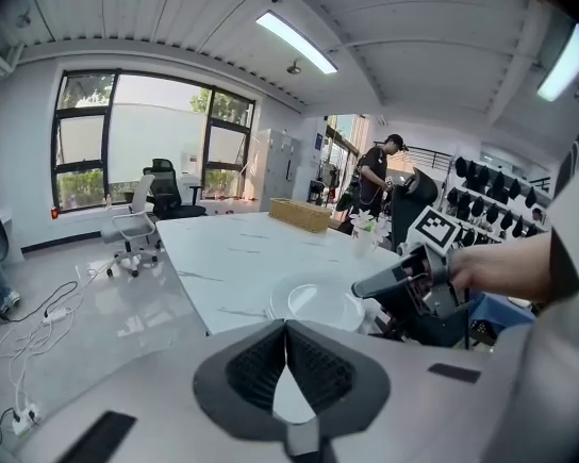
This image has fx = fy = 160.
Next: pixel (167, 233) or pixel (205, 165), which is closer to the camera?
pixel (167, 233)
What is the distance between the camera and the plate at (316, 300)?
about 28 cm
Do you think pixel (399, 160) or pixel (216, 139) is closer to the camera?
pixel (216, 139)
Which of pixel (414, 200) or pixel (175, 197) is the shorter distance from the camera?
pixel (414, 200)
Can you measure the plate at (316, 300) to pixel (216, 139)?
about 354 cm
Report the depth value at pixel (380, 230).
about 46 cm
